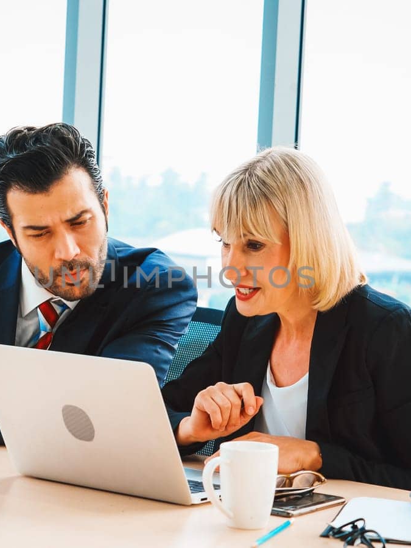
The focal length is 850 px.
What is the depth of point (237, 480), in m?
1.123
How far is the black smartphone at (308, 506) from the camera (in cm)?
125.1
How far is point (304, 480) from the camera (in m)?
1.360
